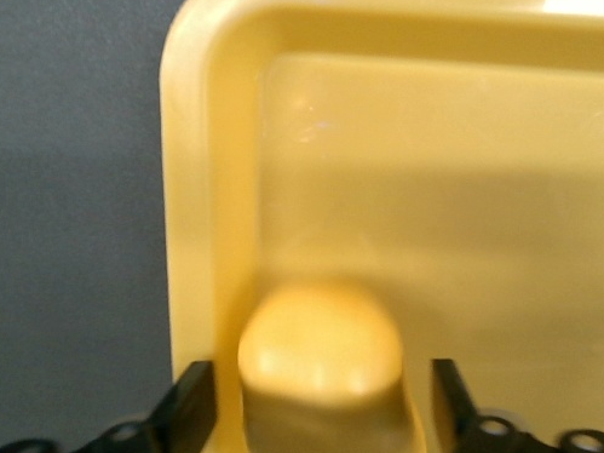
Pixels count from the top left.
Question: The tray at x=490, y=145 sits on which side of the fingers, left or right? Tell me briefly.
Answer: Looks like right.

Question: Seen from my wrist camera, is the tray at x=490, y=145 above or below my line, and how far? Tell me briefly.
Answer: Around 89 mm up, I think.

